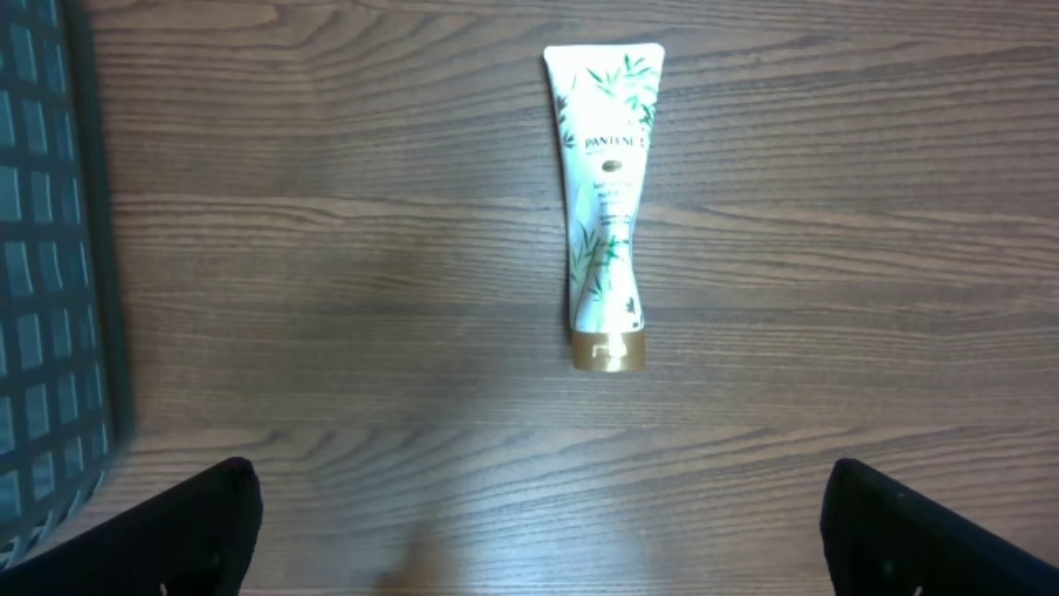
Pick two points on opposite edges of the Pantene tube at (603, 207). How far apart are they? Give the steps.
Actual size ≈ 21.0 cm
Opposite edges: (603, 45), (603, 370)
Apparent size = 370 − 45 = 325 px
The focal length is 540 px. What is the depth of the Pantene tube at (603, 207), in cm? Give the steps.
Distance from the camera = focal length × actual size / apparent size = 540 × 21.0 / 325 = 34.9 cm
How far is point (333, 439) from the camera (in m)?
0.382
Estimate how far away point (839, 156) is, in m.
0.383
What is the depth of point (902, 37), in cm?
37.6
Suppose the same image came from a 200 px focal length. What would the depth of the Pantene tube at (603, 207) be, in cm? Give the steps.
Distance from the camera = focal length × actual size / apparent size = 200 × 21.0 / 325 = 12.9 cm
